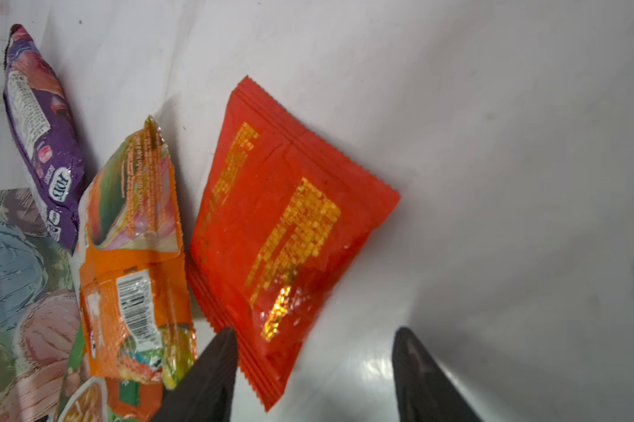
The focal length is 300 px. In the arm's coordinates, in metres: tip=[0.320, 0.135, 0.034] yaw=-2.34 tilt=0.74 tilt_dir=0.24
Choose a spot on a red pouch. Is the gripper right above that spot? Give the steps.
Red pouch: pixel (294, 206)
Going straight down, the gripper lands at: (349, 309)
Gap right in the image ≈ -0.015 m
Gap up in the image ≈ 0.037 m
Image right, in the arm's axes = (cos(yaw), sin(yaw)) = (cos(-2.34), sin(-2.34)) = (-0.696, -0.718)
Image up, in the arm's axes = (-sin(yaw), cos(yaw)) = (0.718, -0.696)
Move = gap right × image right + gap up × image up = -0.015 × (-0.696, -0.718) + 0.037 × (0.718, -0.696) = (0.037, -0.015) m
Goal = tip + move = (0.320, 0.135) + (0.037, -0.015) = (0.357, 0.120) m
Length of the move = √(0.037² + (-0.015)²) = 0.040 m
Lined up (within 0.02 m)? 0.040 ≥ 0.02, so no
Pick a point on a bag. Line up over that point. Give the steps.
Bag: pixel (37, 107)
Going straight down, the gripper lands at: (349, 309)
Gap right in the image ≈ -0.274 m
Gap up in the image ≈ 0.086 m
Image right, in the arm's axes = (cos(yaw), sin(yaw)) = (cos(-2.34), sin(-2.34)) = (-0.696, -0.718)
Image up, in the arm's axes = (-sin(yaw), cos(yaw)) = (0.718, -0.696)
Move = gap right × image right + gap up × image up = -0.274 × (-0.696, -0.718) + 0.086 × (0.718, -0.696) = (0.252, 0.137) m
Goal = tip + move = (0.320, 0.135) + (0.252, 0.137) = (0.572, 0.272) m
Length of the move = √(0.252² + 0.137²) = 0.287 m
Lined up to begin with (within 0.02 m)? 0.287 ≥ 0.02, so no
